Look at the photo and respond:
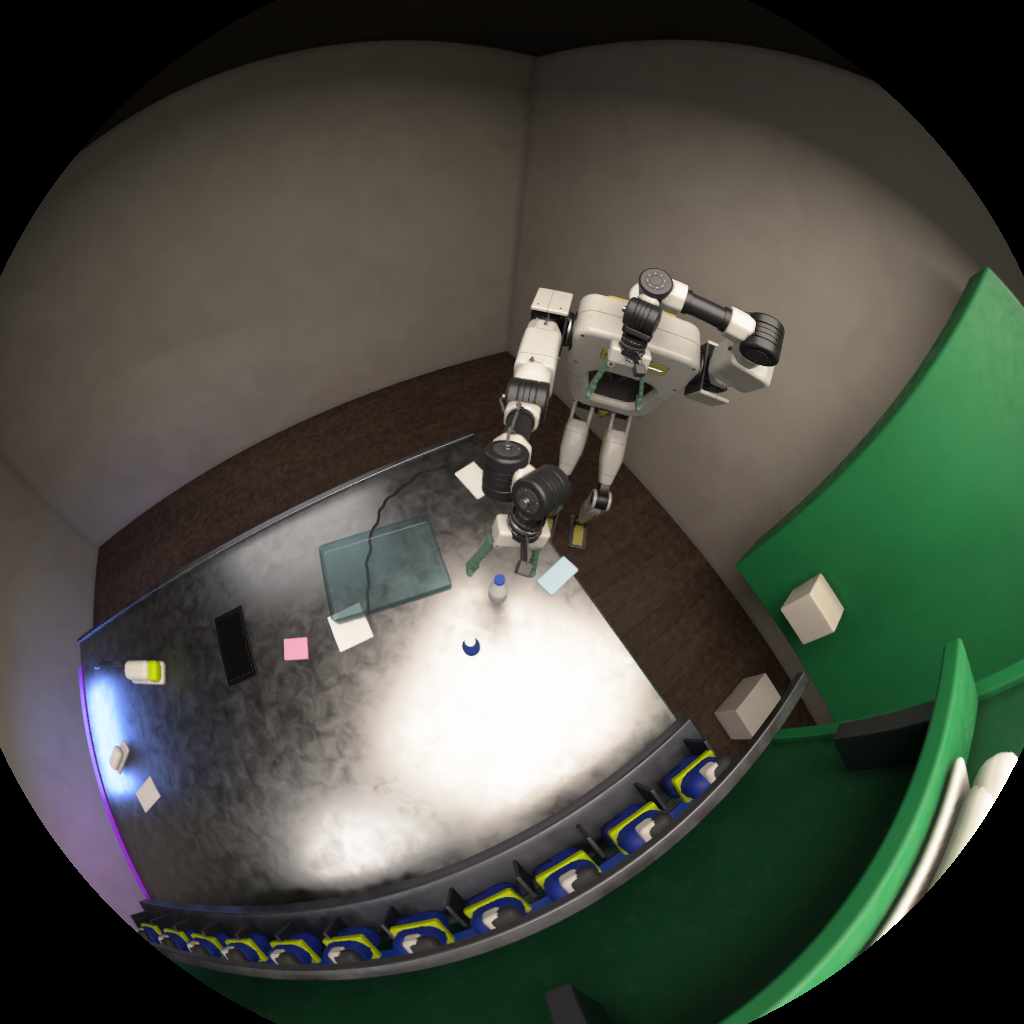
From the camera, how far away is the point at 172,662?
70.1 centimetres

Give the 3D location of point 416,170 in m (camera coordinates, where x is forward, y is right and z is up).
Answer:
(1.344, -0.622, 2.224)

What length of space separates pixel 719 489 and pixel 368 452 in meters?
2.347

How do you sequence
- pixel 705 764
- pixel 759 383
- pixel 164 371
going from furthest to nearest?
pixel 164 371
pixel 759 383
pixel 705 764

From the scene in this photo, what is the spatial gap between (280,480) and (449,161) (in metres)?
2.586

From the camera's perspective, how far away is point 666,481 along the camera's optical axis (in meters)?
2.108

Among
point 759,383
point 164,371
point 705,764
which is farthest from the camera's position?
point 164,371

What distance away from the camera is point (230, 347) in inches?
62.42

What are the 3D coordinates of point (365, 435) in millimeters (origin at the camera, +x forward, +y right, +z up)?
(2383, -1117, 583)

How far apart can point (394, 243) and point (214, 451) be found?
2.173 m

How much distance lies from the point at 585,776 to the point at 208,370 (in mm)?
3048

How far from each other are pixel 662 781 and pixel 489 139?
11.091 feet

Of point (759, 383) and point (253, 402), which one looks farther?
point (253, 402)

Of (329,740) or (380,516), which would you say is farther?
(380,516)

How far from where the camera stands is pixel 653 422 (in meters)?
1.991

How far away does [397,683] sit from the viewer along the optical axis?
830 millimetres

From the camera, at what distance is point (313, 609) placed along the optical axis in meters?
0.912

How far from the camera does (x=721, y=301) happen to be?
47.05 inches

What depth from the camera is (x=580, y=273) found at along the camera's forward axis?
1.860 meters

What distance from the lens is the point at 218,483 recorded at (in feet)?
6.702

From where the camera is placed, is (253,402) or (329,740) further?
(253,402)

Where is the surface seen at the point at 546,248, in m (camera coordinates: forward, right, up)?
(1.969, 0.254, 1.940)

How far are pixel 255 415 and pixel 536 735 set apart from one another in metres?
2.856
